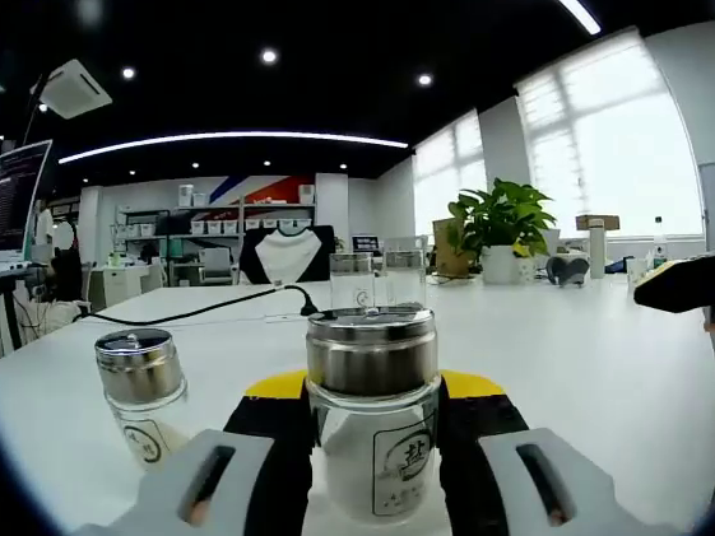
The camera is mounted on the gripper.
Q1. What distance separates the spot at (541, 352) from the camera?
A: 16.4 cm
B: 38.0 cm
C: 25.0 cm
A1. C

Q2. What distance separates the spot at (542, 346) from the camera?
A: 26.3 cm
B: 83.9 cm
C: 47.0 cm
D: 14.8 cm
A2. A

Q3. What distance separates the spot at (512, 280) from the camera?
A: 75.0 cm
B: 140.7 cm
A3. A

Q4. What distance separates the spot at (528, 215) from the camera?
A: 70.0 cm
B: 43.8 cm
A4. A

Q5. What distance separates the spot at (311, 204) from the camera?
A: 240.3 cm
B: 503.2 cm
A5. B

Q6. What distance separates the spot at (317, 388) from the camera?
A: 17.5 cm
B: 8.0 cm
A6. B

Q7. please estimate depth for the spot at (298, 321)
A: 151.2 cm
B: 84.7 cm
C: 47.5 cm
A7. C

Q8. How long would a straight line from the spot at (541, 352) to the spot at (311, 204) be?
A: 508.5 cm
B: 263.2 cm
A8. A

